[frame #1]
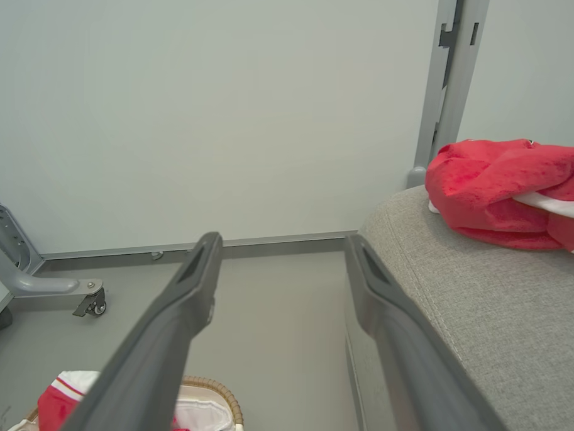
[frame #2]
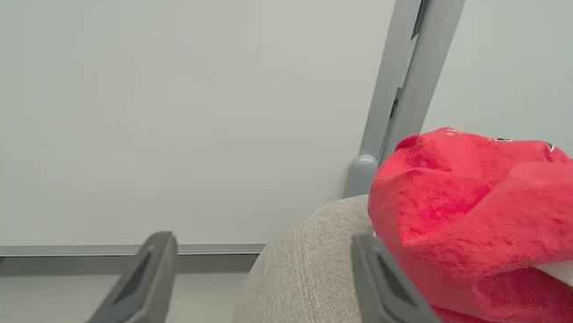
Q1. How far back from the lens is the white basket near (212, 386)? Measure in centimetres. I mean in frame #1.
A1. It's roughly 39.0 centimetres from the lens.

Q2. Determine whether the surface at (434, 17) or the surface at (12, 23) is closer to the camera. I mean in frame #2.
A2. The surface at (12, 23) is closer to the camera.

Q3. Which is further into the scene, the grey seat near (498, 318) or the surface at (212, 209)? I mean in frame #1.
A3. The farther one is the surface at (212, 209).

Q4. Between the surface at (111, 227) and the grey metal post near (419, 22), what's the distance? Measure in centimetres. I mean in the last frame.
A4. About 47.9 centimetres, straight-line.

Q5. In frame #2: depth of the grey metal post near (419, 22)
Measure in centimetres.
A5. Estimated at 54.4 centimetres.

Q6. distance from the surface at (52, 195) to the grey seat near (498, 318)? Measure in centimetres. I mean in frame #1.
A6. The distance is about 82.8 centimetres.

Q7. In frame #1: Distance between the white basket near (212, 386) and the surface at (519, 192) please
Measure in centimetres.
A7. approx 39.3 centimetres

